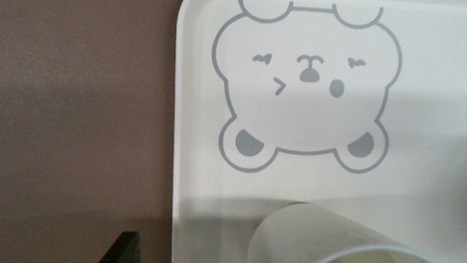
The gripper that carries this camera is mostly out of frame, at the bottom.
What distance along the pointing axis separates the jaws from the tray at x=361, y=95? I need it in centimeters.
3.7
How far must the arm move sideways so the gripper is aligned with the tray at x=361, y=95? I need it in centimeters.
right: 7.8
